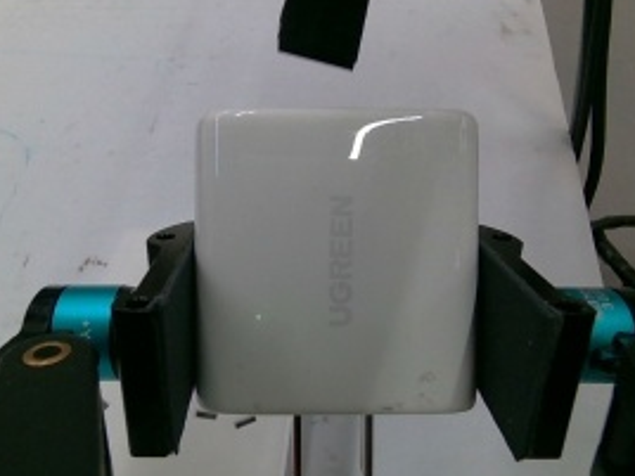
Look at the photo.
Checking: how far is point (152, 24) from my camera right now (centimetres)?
It's about 35.2 centimetres away.

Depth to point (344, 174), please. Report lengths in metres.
0.078 metres from the camera.

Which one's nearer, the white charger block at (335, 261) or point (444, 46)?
The white charger block at (335, 261), by the look of it.

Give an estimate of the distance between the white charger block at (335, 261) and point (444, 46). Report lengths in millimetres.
roughly 303 millimetres

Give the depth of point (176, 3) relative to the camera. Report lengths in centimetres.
Roughly 36.6 centimetres from the viewpoint.

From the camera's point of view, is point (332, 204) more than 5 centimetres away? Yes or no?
Yes.

